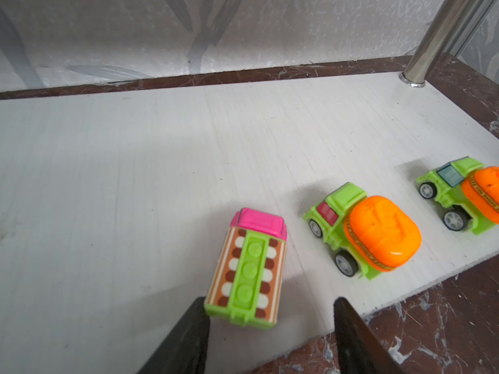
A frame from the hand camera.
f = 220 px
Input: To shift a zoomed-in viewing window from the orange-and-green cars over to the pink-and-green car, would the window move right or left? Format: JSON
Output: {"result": "left"}
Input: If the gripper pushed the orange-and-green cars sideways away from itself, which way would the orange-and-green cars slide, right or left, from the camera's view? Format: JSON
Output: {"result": "right"}
